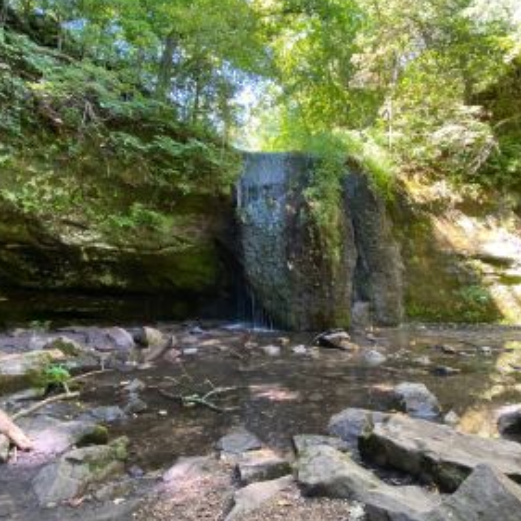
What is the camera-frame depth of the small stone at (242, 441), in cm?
358.6
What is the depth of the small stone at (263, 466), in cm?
290.6
